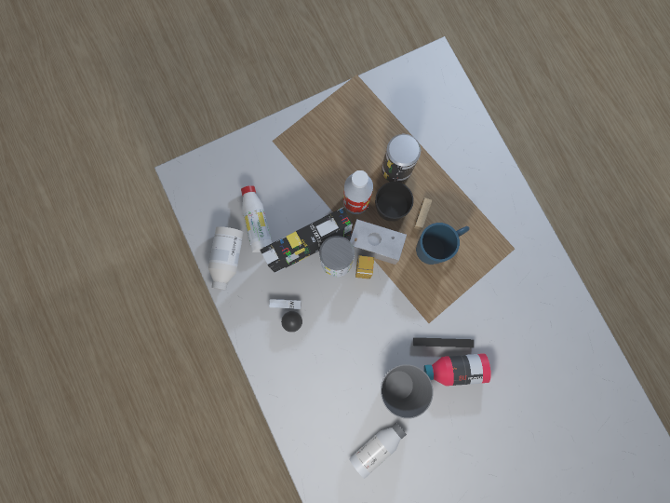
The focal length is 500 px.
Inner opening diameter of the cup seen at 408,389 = 9 cm
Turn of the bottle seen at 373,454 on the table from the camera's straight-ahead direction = 50°
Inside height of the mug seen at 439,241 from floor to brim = 9 cm
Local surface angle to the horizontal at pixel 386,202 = 0°
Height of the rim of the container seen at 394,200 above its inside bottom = 4 cm
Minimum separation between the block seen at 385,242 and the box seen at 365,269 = 1 cm
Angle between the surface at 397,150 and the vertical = 90°
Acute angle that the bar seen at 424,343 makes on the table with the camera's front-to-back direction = 88°
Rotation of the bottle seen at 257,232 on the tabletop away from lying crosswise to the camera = 75°
